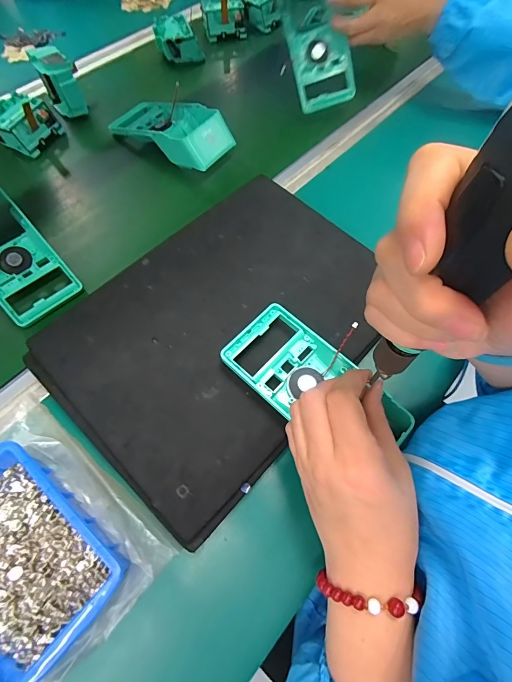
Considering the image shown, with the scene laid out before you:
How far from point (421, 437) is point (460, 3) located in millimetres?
574

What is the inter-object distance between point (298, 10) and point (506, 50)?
0.430m

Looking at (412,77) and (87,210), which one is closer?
(87,210)

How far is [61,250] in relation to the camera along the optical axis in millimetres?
460

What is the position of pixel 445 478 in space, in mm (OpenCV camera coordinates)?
(135, 98, 251)

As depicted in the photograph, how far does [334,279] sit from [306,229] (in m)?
0.077

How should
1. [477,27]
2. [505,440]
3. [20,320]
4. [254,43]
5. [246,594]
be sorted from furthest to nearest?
1. [254,43]
2. [477,27]
3. [20,320]
4. [246,594]
5. [505,440]

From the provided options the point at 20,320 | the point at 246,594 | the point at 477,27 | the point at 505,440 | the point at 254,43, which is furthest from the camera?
the point at 254,43

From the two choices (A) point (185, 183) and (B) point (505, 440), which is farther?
(A) point (185, 183)

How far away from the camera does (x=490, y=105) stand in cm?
54.3

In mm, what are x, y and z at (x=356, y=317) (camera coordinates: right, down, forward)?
(109, -26, 379)

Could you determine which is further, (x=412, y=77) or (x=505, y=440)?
(x=412, y=77)

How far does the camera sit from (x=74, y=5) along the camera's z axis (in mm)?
712

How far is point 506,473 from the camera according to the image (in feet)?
0.772

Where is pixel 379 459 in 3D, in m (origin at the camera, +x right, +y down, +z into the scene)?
(0.074, 0.071, 0.210)

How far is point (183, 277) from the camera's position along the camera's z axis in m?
0.388

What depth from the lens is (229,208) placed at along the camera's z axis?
42.8 cm

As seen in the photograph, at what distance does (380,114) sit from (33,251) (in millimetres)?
555

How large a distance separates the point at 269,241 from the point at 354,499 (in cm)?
30.0

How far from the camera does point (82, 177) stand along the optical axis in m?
0.514

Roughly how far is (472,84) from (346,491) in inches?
25.73

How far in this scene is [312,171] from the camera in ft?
1.645

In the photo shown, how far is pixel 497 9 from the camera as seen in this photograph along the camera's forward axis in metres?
0.452
